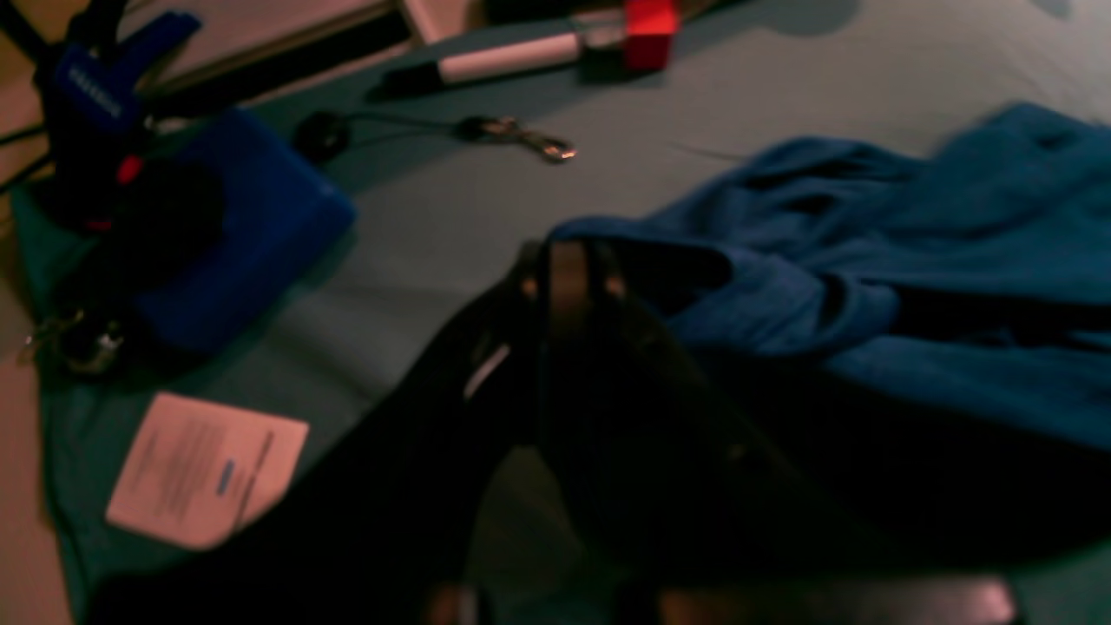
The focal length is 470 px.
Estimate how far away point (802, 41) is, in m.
0.321
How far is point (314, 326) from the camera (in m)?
0.277
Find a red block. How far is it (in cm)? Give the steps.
Location: (649, 55)
Edges: (627, 35), (673, 35)
Span in pixels = 673 - 627 = 46 px
True span ~ 3.0 cm
Distance from the camera = focal length * true span / span in pixels = 470 * 3.0 / 46 = 30.7 cm
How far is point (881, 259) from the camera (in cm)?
22.2
